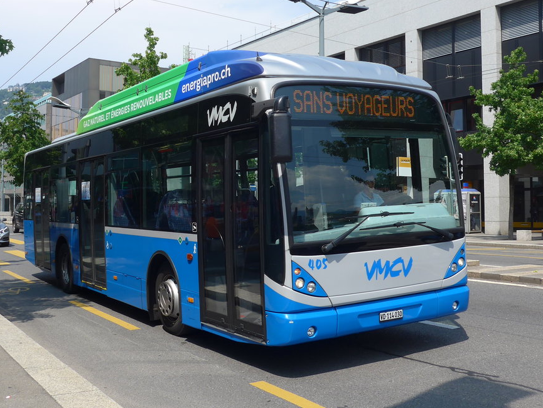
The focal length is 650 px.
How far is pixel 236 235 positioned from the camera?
6563 mm

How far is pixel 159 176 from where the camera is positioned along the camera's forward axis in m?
8.17

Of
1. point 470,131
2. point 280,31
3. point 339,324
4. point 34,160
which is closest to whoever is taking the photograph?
point 339,324

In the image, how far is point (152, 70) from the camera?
29.4 meters

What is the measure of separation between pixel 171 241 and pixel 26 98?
39356 millimetres

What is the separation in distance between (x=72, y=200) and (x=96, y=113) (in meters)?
1.55

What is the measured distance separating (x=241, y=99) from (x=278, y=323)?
2234 millimetres

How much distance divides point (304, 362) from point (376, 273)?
1.22m

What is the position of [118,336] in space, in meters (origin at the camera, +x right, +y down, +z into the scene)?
(-1.91, 1.65, 8.18)

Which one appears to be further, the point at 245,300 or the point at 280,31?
the point at 280,31

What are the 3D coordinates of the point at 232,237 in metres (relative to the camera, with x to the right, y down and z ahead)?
(-0.39, 0.34, 6.62)

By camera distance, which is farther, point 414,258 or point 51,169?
point 51,169

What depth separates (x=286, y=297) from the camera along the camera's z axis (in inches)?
231

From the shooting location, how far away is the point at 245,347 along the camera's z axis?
750 centimetres

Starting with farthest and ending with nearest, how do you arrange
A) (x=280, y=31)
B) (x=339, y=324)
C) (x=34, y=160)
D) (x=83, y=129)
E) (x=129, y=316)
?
1. (x=280, y=31)
2. (x=34, y=160)
3. (x=83, y=129)
4. (x=129, y=316)
5. (x=339, y=324)

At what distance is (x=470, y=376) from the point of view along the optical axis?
5.97 m

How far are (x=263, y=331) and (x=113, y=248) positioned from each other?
411 cm

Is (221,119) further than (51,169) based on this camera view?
No

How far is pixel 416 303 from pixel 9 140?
40.5 m

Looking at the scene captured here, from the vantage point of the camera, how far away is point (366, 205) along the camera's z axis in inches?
247

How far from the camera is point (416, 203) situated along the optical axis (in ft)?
21.8

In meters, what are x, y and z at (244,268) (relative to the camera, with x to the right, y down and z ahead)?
(-0.27, 0.63, 6.44)

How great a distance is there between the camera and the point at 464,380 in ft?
19.2
